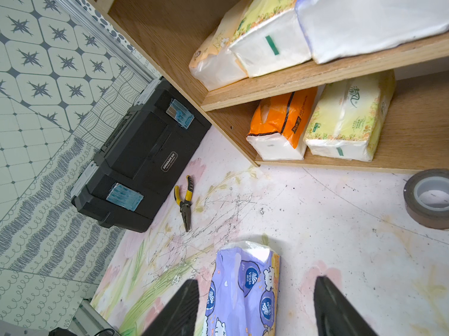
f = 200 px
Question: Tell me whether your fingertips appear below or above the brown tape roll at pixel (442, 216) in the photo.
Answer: Below.

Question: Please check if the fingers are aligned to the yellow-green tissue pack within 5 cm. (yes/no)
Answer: No.

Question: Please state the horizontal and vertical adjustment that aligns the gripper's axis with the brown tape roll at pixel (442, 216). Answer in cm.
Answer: right: 18.7 and down: 3.6

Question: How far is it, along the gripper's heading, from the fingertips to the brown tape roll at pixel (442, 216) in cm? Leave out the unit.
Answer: 10.0

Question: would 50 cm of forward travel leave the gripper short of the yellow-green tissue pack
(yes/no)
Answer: No.

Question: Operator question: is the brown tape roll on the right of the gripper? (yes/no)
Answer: Yes.

